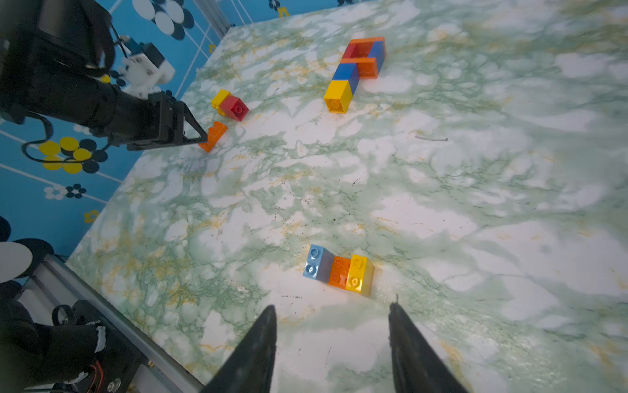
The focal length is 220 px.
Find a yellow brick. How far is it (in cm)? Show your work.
Pixel: (339, 94)
Edge pixels: (324, 96), (352, 96)
Size in pixels = 352 - 324 = 28 px
True size ~ 4.8 cm
Distance = focal length * true size / size in pixels = 220 * 4.8 / 28 = 37.7 cm
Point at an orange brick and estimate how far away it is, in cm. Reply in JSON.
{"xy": [341, 265], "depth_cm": 24.9}
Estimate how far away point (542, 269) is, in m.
0.21
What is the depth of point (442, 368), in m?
0.07
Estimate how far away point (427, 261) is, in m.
0.24
